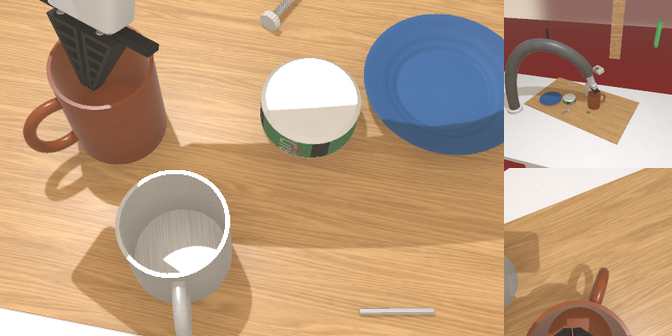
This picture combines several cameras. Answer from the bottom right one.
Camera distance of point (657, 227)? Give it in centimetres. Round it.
26cm

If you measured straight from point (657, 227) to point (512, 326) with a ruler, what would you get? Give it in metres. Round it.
0.22m

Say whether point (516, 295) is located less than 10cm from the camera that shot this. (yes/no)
no

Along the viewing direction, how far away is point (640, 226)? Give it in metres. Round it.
0.26m

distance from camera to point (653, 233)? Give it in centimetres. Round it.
26cm

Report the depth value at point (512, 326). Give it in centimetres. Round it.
22cm

